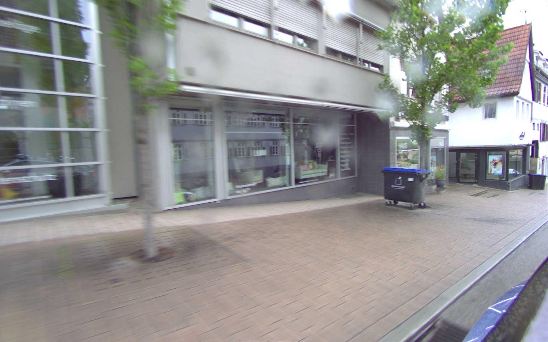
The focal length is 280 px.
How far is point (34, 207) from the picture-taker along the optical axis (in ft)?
18.6

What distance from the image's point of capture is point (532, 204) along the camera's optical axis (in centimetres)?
1108

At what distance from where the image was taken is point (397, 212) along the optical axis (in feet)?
27.4

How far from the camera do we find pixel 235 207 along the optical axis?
7.79 m

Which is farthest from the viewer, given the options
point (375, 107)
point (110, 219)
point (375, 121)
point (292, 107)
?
point (375, 121)

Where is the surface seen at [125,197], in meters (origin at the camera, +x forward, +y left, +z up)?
(7.60, 3.89, -0.76)

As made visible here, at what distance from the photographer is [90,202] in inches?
249

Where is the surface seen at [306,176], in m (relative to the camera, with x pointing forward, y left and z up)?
(10.58, -1.35, -0.32)

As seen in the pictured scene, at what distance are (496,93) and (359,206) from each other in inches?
575

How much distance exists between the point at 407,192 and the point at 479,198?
16.9 feet

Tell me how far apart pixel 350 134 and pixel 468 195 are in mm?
5970

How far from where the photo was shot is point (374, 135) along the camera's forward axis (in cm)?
1213

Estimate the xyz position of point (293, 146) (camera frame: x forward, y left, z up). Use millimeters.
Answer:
(9840, -815, 696)

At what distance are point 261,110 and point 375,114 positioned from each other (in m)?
5.60

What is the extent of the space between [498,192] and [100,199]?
17776 mm

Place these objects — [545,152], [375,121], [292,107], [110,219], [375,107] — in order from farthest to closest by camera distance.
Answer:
[545,152] > [375,121] > [375,107] > [292,107] > [110,219]

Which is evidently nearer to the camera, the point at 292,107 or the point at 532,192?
the point at 292,107

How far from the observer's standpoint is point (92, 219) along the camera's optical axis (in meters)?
5.69

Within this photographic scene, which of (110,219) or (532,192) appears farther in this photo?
(532,192)

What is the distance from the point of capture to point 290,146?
32.3 ft

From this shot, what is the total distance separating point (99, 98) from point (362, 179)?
10395mm

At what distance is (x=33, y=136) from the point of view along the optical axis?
7.43 meters

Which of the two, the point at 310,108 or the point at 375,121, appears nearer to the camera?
the point at 310,108
